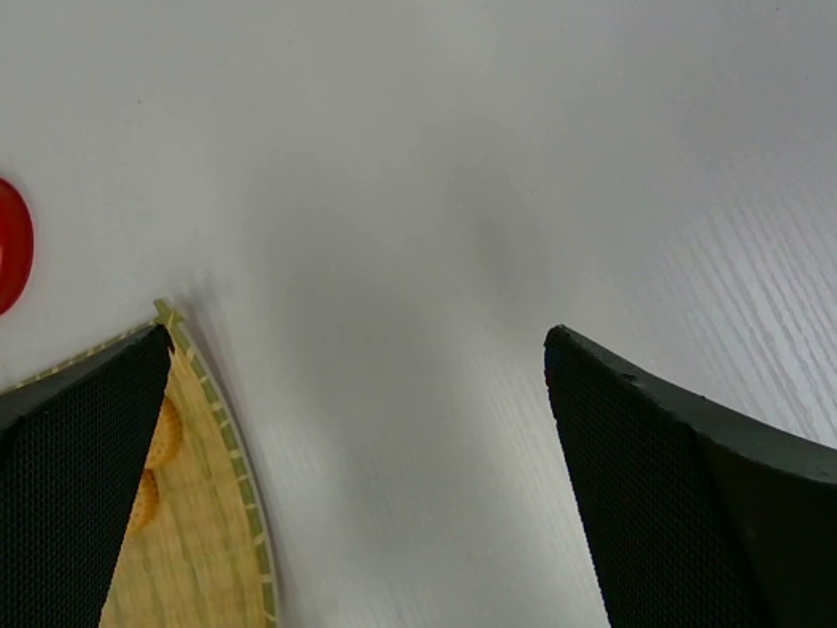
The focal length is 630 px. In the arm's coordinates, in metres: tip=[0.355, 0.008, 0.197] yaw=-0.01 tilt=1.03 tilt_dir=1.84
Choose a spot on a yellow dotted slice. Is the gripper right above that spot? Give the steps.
Yellow dotted slice: at (167, 436)
Going straight down, the gripper lands at: (503, 324)
Gap right in the picture ≈ -0.198 m
Gap up in the picture ≈ -0.070 m
Picture right, in the arm's axes = (cos(yaw), sin(yaw)) = (cos(-0.01), sin(-0.01)) = (1.000, -0.010)
Picture up, in the arm's axes = (-sin(yaw), cos(yaw)) = (0.010, 1.000)
Move = gap right × picture right + gap up × picture up = -0.198 × (1.000, -0.010) + (-0.070) × (0.010, 1.000) = (-0.199, -0.068) m
New position = tip + move = (0.355, 0.008) + (-0.199, -0.068) = (0.156, -0.060) m
Length of the move = √((-0.199)² + (-0.068)²) = 0.210 m
Lined up (within 0.02 m)? 0.210 ≥ 0.02, so no
